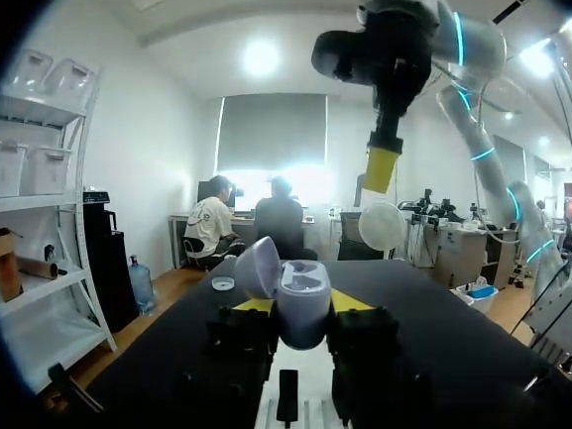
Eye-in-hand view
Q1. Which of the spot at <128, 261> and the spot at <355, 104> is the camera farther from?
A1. the spot at <355, 104>

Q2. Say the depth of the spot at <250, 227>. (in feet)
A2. about 7.7 ft

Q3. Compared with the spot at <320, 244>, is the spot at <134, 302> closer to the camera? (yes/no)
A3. yes

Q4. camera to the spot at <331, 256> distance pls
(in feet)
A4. about 8.6 ft

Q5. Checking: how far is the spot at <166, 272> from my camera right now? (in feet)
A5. about 7.2 ft

